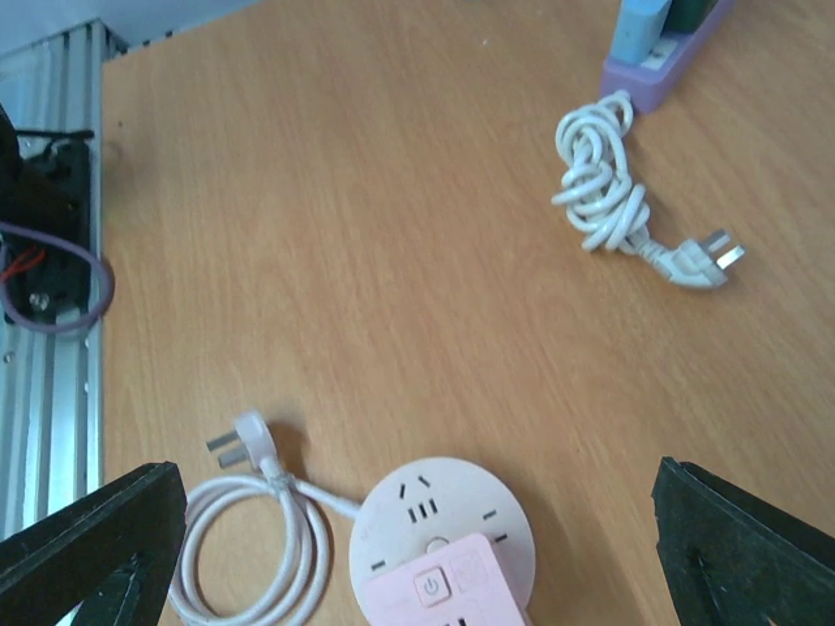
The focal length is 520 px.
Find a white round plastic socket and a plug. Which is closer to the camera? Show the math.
White round plastic socket: pixel (431, 502), depth ≈ 28.3 cm
Plug: pixel (256, 446), depth ≈ 31.7 cm
Compare the depths: 28.3 < 31.7
Closer to the camera: white round plastic socket
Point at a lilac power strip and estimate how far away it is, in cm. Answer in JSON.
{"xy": [647, 81], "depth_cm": 38.4}
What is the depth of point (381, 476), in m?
0.323
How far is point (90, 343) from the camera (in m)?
0.414
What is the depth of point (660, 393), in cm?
31.2
